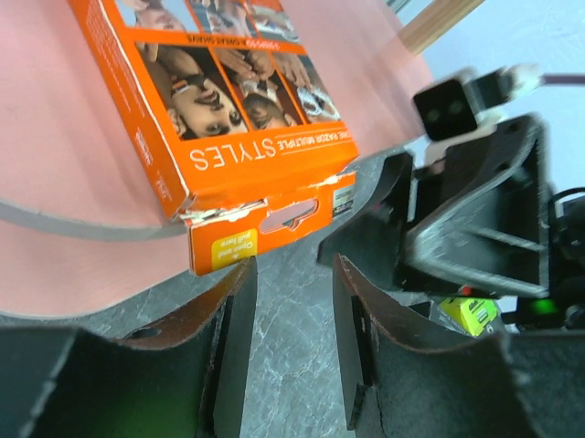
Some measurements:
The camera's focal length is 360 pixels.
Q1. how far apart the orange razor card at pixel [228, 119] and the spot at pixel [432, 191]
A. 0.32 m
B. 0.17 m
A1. B. 0.17 m

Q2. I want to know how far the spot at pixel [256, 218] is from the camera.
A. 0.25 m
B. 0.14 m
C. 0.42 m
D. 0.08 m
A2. B. 0.14 m

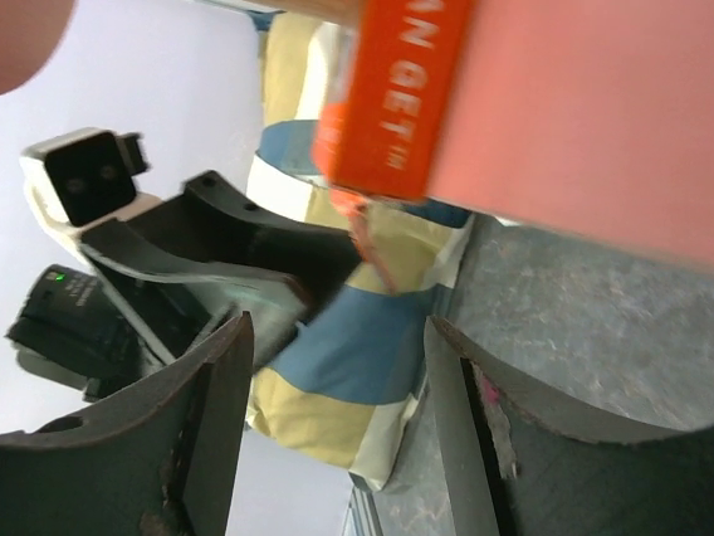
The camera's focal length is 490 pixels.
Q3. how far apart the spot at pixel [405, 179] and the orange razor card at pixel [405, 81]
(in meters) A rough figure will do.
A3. 0.02 m

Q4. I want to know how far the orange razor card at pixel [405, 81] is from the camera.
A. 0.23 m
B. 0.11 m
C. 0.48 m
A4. B. 0.11 m

